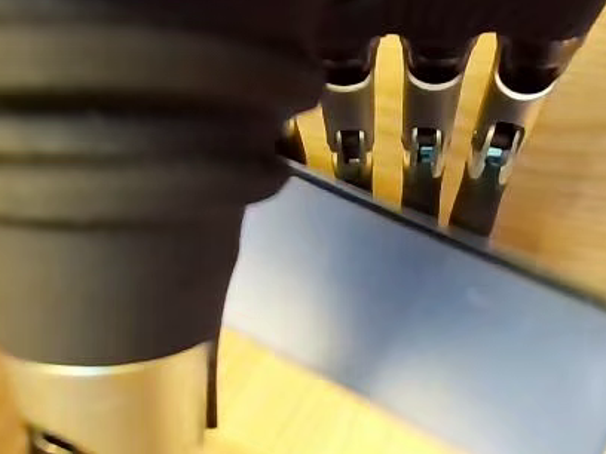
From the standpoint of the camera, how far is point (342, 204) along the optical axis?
0.440 ft

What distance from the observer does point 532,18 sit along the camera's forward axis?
0.230 ft

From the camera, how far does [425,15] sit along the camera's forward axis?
2.75 inches

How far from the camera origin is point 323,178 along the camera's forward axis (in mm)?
145

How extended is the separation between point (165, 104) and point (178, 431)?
52 mm

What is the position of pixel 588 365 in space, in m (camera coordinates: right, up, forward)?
(0.072, -0.035, 0.103)

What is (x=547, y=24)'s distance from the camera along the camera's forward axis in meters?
0.071

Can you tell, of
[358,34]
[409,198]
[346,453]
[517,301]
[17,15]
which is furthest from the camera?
[346,453]

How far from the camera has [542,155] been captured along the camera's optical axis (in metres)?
0.175

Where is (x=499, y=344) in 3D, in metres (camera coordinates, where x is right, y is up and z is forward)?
(0.052, -0.031, 0.111)

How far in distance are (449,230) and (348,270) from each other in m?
0.032

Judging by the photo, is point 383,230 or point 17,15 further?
point 383,230

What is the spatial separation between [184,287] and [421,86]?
0.084m

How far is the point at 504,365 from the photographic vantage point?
110mm

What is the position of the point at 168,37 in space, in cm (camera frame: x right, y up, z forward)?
(-1.3, 1.9, 4.9)

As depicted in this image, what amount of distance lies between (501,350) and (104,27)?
10.8 cm

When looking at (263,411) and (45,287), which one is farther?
(263,411)

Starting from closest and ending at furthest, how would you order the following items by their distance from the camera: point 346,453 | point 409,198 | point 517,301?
point 517,301 → point 409,198 → point 346,453

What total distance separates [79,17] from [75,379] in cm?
4.5

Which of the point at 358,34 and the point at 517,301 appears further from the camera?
the point at 517,301

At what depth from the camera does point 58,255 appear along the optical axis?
2.31 inches

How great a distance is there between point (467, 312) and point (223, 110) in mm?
88

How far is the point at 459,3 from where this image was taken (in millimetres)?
68
